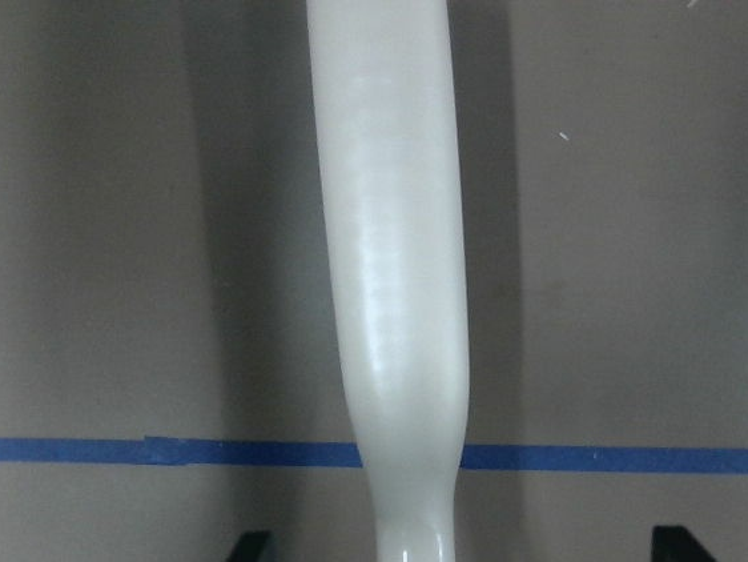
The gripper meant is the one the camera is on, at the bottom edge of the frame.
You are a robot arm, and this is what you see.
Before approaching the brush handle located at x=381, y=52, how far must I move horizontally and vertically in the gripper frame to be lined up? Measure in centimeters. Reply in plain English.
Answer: In the gripper frame, pointing the fingers straight at the brush handle located at x=381, y=52 calls for a shift of 2.1 cm left and 12.7 cm up.
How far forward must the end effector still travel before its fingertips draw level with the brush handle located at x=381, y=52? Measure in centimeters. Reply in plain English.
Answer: Along the tool axis, the brush handle located at x=381, y=52 sits beyond the tool tip by 1.4 cm.
